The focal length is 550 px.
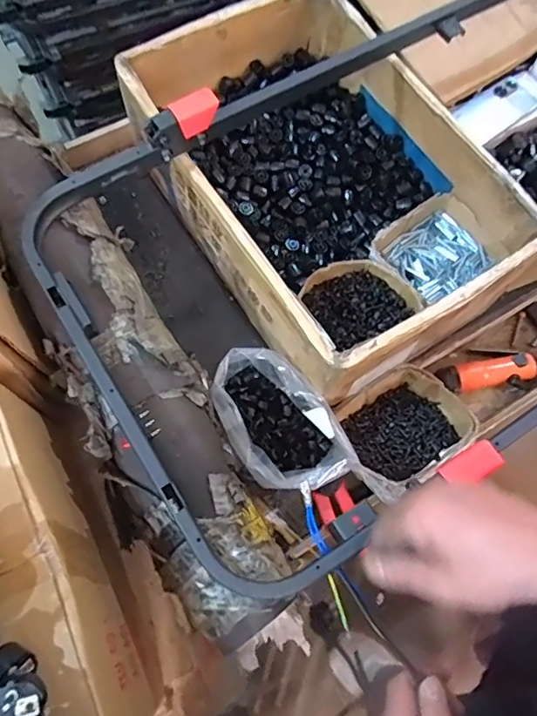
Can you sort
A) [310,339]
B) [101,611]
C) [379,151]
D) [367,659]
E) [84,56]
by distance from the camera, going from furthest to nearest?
[84,56]
[367,659]
[379,151]
[310,339]
[101,611]

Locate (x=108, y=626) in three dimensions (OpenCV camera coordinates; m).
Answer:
(-0.147, 0.248, 0.508)

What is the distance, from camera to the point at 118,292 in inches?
23.40

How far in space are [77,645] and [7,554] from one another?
0.311 feet

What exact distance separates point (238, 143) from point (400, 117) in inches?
9.55

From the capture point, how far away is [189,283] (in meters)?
0.845

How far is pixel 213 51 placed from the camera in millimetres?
794

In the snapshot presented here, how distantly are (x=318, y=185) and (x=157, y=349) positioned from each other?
0.404m

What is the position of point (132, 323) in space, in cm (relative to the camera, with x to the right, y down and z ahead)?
(-14.5, -3.7, 59.1)

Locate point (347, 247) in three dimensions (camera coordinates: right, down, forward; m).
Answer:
(0.116, -0.162, 0.811)

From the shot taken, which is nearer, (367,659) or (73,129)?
(367,659)

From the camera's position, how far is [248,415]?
714 millimetres

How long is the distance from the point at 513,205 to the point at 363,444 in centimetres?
36.0

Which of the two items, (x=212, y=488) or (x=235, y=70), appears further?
(x=235, y=70)

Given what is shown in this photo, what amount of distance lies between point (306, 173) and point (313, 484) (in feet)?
1.541

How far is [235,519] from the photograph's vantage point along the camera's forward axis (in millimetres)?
527

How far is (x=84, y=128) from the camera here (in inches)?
60.33

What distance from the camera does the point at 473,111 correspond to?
34.98 inches

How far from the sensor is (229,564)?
1.656 feet

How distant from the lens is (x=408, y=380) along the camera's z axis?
757 millimetres

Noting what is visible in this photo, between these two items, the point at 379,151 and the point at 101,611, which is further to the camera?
the point at 379,151

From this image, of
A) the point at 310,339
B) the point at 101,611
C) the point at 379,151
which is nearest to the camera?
the point at 101,611

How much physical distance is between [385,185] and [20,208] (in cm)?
50.7
